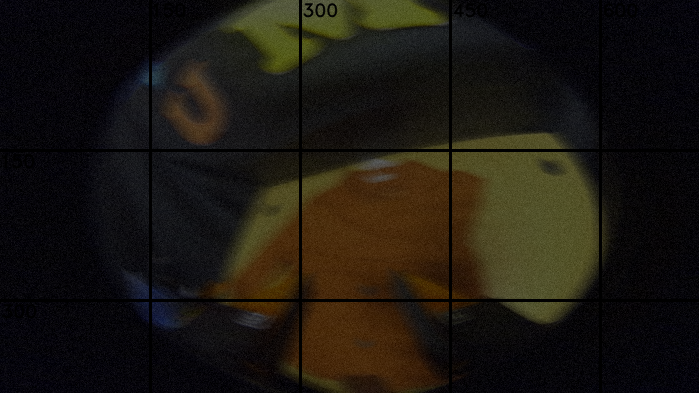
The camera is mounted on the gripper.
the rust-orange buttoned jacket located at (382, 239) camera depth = 30.2 centimetres.
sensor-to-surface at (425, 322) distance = 6.6 centimetres.
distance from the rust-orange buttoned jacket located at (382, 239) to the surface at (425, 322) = 23.7 centimetres.
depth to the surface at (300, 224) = 45.6 centimetres.
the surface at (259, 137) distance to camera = 40.5 centimetres.
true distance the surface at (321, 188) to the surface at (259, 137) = 25.5 centimetres.
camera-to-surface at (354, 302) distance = 25.7 centimetres.
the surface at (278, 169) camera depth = 57.1 centimetres.
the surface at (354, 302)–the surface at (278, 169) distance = 51.9 centimetres.
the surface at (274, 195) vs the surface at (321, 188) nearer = The surface at (321, 188).
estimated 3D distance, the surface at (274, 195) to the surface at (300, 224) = 29.6 centimetres.
